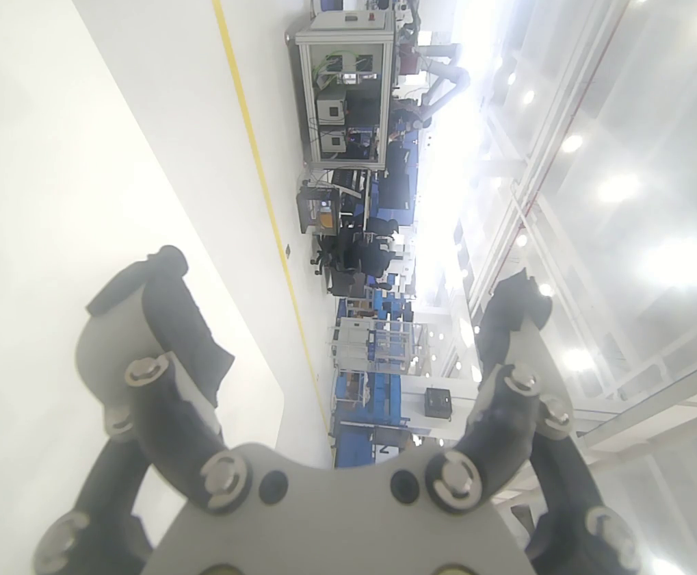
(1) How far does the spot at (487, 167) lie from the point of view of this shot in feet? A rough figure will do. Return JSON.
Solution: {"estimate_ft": 18}
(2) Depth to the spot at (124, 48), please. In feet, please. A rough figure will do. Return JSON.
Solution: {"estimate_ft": 3}
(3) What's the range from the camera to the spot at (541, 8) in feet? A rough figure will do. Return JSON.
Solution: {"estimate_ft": 14}
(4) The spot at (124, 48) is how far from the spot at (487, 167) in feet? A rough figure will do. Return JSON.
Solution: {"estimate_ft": 19}
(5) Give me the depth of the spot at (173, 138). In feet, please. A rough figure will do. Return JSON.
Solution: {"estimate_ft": 4}
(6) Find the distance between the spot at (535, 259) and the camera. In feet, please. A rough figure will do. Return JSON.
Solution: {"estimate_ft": 19}
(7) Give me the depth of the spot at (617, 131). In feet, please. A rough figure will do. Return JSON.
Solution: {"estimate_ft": 13}
